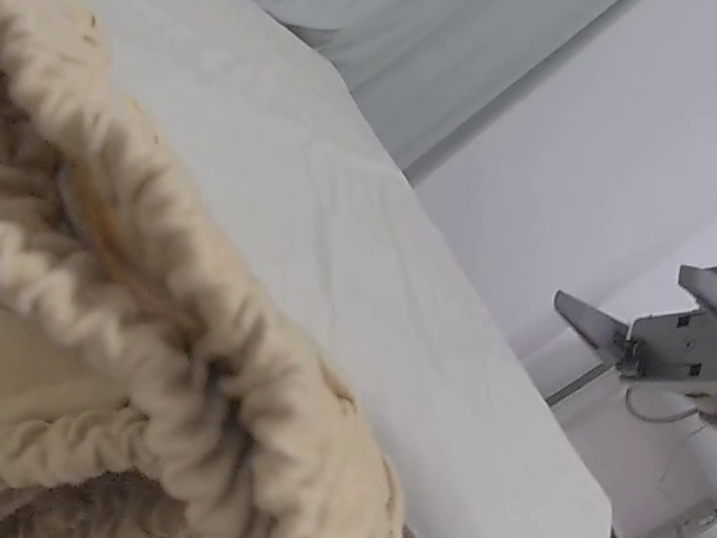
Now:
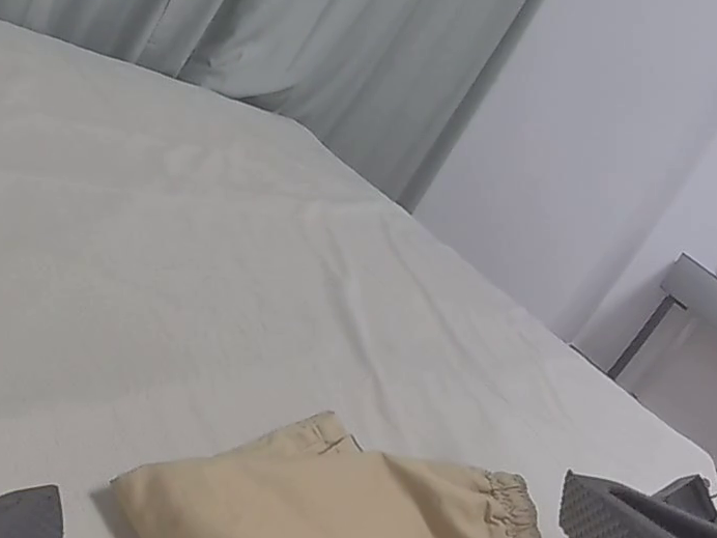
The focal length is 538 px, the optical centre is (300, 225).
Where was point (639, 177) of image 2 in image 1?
[637, 228]
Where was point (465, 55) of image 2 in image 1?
[513, 56]
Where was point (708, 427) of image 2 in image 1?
[619, 483]
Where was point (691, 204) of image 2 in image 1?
[676, 272]
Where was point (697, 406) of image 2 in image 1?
[616, 460]
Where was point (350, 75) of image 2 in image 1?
[398, 37]
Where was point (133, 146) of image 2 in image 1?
[175, 32]
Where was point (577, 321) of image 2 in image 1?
[532, 342]
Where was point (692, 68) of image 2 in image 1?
out of view
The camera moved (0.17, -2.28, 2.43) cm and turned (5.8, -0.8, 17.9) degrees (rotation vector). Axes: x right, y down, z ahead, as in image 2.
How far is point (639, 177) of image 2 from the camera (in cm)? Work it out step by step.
Match in image 1: (637, 228)
Lens distortion: too large to triangulate
Depth by eye ≈ 176.7 cm
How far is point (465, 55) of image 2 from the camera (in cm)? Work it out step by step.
Match in image 1: (513, 56)
Lens distortion: too large to triangulate
Depth by eye ≈ 191.2 cm
